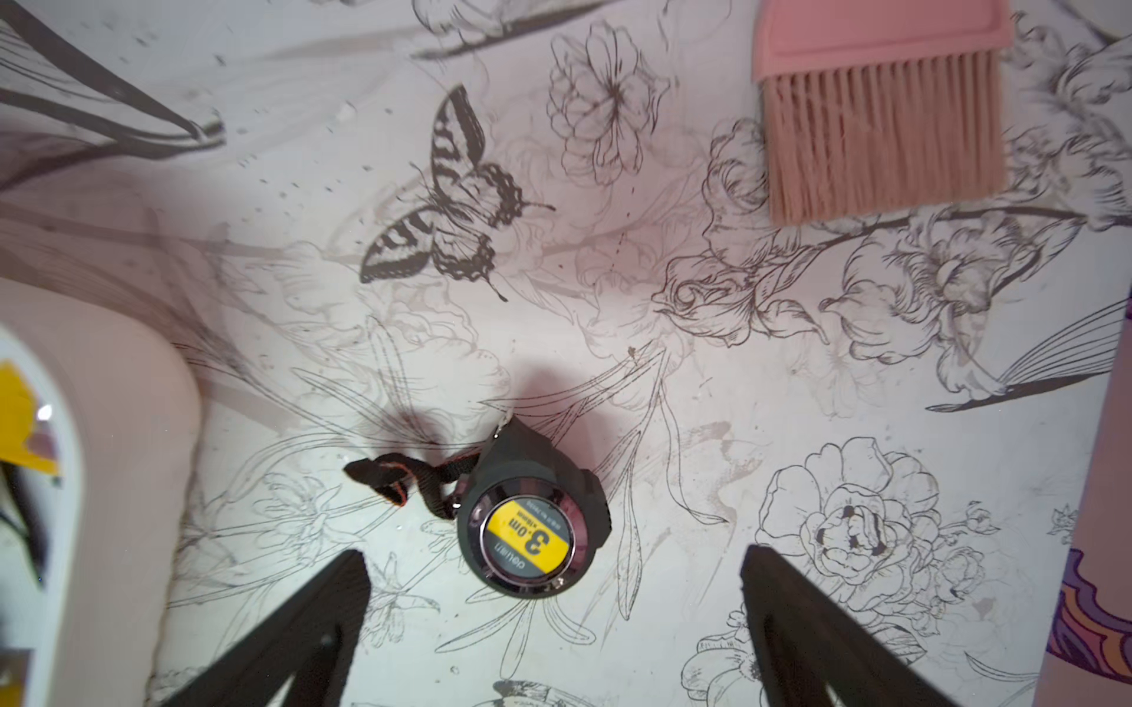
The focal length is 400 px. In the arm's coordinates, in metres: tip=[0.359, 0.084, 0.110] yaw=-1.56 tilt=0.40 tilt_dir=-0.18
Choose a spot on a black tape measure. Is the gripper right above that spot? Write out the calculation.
Black tape measure: pixel (530, 527)
Where the gripper would land: (545, 469)
Gap right in the picture ≈ -0.006 m
Gap up in the picture ≈ -0.023 m
Picture right, in the arm's axes = (cos(yaw), sin(yaw)) = (cos(-1.56), sin(-1.56)) = (0.011, -1.000)
Picture up, in the arm's axes = (-sin(yaw), cos(yaw)) = (1.000, 0.011)
Move = gap right × picture right + gap up × picture up = -0.006 × (0.011, -1.000) + (-0.023) × (1.000, 0.011) = (-0.023, 0.006) m
New position = tip + move = (0.359, 0.084) + (-0.023, 0.006) = (0.336, 0.090) m
Distance to move = √((-0.023)² + 0.006²) = 0.024 m
Lined up (within 0.02 m)? 0.024 ≥ 0.02, so no
